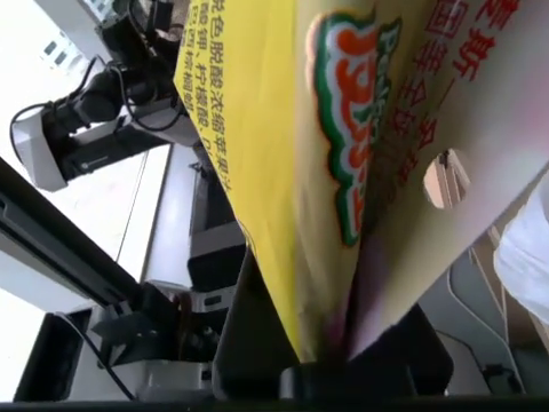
What's the range from the camera to point 165,82 (cm)? Digits only.
55.2
Point 113,333 — depth (cm)? Digits only.
43.7
Depth reading at point 419,354 (cm)? Digits only.
7.0
Has point 128,149 got more than 100cm of space between it and the camera?
No.
Give me the depth of point 219,318. Answer in cm. Digits only.
49.6
